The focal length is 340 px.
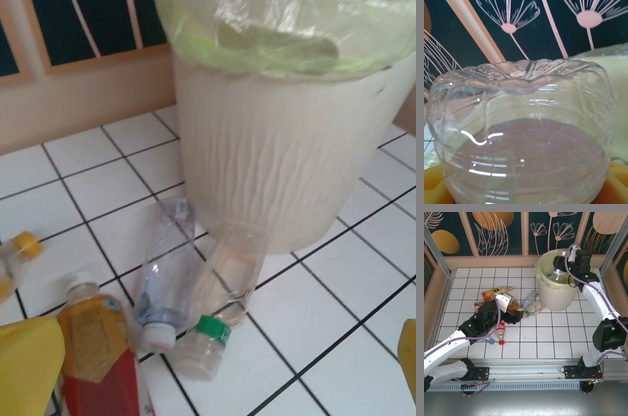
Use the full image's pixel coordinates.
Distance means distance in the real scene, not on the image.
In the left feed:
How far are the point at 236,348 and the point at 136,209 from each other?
0.230 meters

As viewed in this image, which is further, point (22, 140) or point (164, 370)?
point (22, 140)

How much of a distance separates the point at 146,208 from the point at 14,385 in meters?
0.409

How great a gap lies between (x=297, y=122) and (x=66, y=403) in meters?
0.282

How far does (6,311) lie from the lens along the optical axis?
0.371 m

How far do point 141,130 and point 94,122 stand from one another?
3.39 inches

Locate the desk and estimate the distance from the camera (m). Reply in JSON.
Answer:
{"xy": [384, 294], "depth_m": 0.397}

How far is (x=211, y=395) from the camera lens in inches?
12.59

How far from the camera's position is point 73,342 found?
0.289 metres

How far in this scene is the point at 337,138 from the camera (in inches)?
11.35

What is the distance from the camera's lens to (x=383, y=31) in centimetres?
21.3

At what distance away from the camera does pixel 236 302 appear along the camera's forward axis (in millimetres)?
387

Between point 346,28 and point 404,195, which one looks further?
point 404,195

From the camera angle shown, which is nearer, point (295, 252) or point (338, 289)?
point (338, 289)

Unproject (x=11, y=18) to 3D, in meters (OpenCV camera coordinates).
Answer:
(-0.253, -0.245, 0.453)

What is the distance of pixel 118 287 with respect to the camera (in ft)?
1.297

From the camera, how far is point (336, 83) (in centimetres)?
24.4

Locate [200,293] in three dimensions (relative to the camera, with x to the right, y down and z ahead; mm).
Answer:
(-8, 97, 391)
